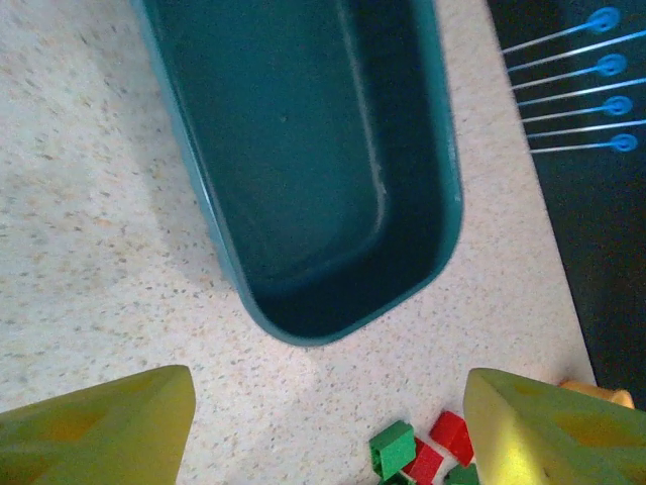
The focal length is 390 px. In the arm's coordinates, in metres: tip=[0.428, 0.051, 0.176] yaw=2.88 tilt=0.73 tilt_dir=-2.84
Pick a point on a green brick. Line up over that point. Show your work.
Green brick: pixel (392, 448)
Going straight down, the gripper lands at: (159, 276)
Gap right in the image ≈ 0.175 m
Gap up in the image ≈ -0.165 m
Image right, in the arm's axes = (cos(yaw), sin(yaw)) = (cos(2.88), sin(2.88)) = (-0.966, 0.259)
Image up, in the arm's axes = (-sin(yaw), cos(yaw)) = (-0.259, -0.966)
Move = gap right × image right + gap up × image up = 0.175 × (-0.966, 0.259) + (-0.165) × (-0.259, -0.966) = (-0.126, 0.205) m
Goal = tip + move = (0.428, 0.051) + (-0.126, 0.205) = (0.302, 0.256) m
Length of the move = √((-0.126)² + 0.205²) = 0.241 m
Lined up to begin with (within 0.02 m)? 0.241 ≥ 0.02, so no
